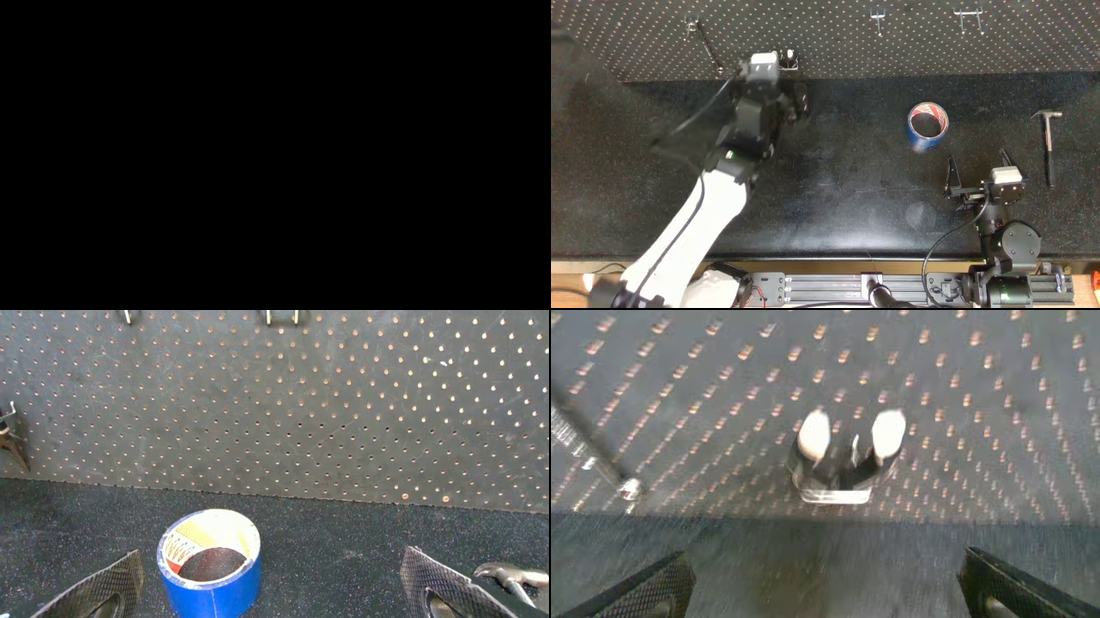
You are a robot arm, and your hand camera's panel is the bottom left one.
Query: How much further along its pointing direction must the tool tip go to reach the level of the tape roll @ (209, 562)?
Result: 133mm.
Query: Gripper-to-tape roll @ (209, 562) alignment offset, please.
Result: 69mm left, 150mm down.
